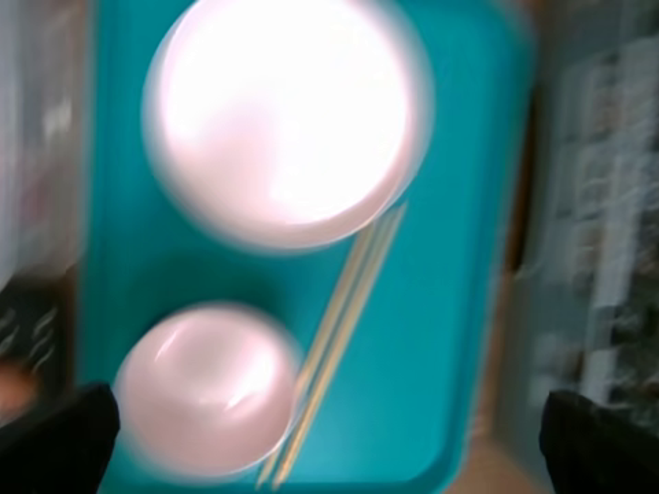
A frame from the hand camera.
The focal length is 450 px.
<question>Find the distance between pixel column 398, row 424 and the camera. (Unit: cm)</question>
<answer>37.4 centimetres</answer>
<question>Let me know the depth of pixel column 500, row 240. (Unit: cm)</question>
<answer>36.2 centimetres</answer>
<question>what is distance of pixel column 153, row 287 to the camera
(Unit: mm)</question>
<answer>327 millimetres</answer>
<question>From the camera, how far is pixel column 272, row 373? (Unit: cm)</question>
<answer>33.0 centimetres</answer>
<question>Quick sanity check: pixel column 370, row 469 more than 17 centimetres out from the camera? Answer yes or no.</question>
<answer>yes</answer>
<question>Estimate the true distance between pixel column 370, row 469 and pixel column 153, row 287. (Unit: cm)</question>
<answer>23.4 centimetres</answer>
